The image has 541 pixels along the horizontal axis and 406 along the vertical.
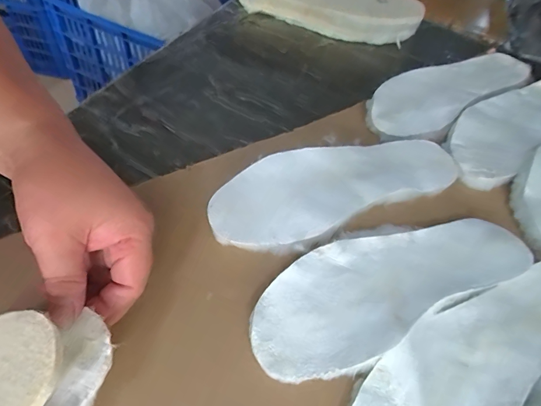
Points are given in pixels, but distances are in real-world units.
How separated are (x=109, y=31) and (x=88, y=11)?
6.7 centimetres

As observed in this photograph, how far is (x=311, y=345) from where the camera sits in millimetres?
259

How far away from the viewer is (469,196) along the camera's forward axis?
15.03 inches

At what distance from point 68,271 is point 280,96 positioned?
31.8 centimetres

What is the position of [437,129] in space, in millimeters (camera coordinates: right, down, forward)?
(187, -83, 421)

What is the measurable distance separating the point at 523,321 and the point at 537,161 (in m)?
0.192

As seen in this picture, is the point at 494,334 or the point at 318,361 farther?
the point at 494,334

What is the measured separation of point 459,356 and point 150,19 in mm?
843

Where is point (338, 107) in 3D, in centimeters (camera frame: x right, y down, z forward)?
(8.3, -11.5, 45.2)

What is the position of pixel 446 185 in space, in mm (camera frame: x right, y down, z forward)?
(171, -17, 364)

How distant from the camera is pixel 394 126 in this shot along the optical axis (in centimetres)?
40.9

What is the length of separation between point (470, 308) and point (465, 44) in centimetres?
45.0

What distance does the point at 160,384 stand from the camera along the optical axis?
258 millimetres

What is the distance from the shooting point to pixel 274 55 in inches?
19.50

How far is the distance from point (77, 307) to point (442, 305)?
25.6 cm

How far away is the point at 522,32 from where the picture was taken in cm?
64.7

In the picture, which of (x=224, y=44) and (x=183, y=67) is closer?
(x=183, y=67)

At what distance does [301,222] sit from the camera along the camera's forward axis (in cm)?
31.9

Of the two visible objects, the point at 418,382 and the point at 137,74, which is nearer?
the point at 418,382

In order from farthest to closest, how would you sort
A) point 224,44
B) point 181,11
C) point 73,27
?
point 73,27
point 181,11
point 224,44

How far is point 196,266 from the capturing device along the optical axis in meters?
0.304

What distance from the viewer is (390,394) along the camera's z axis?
0.249 m

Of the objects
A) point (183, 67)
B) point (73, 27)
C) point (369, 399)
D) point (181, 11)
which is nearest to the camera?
point (369, 399)
